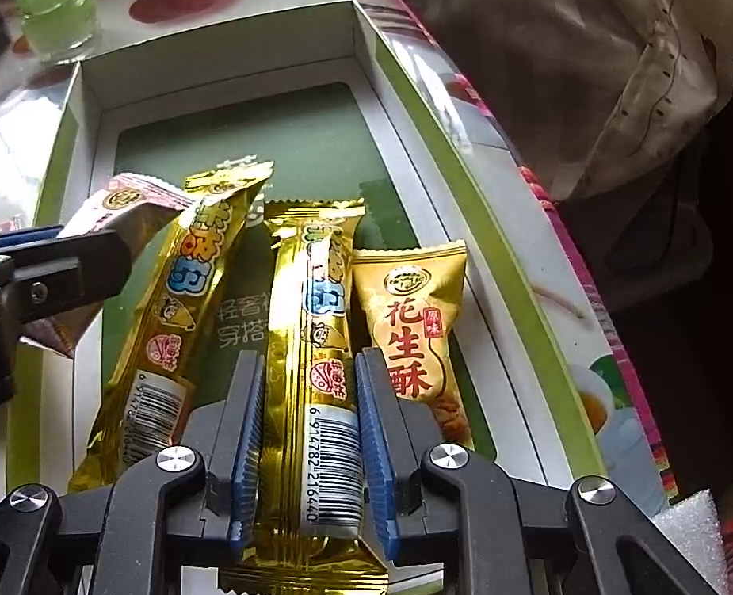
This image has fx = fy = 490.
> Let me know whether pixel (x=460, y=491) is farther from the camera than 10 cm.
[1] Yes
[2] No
2
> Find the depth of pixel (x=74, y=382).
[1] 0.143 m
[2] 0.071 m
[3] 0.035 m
1
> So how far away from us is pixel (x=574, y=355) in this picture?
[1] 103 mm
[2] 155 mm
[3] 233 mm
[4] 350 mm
2
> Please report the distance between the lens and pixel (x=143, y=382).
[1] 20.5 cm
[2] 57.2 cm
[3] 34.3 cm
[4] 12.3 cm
4
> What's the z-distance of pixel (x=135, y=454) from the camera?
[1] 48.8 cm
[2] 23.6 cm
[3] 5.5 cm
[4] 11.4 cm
4
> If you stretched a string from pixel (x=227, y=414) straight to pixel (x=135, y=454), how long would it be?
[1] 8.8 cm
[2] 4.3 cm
2
